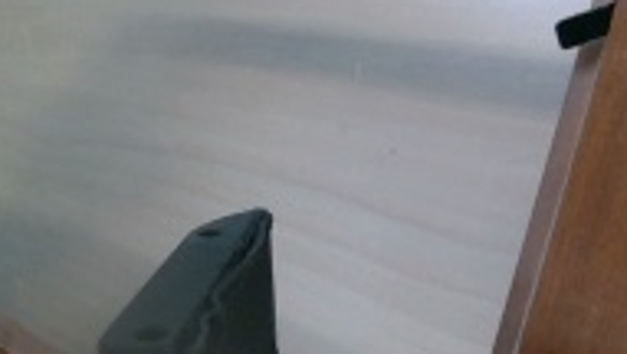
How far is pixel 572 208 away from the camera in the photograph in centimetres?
8.0

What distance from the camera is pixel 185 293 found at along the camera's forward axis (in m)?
0.079

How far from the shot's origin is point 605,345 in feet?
0.249

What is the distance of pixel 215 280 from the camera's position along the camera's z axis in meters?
0.081

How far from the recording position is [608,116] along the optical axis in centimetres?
7.9
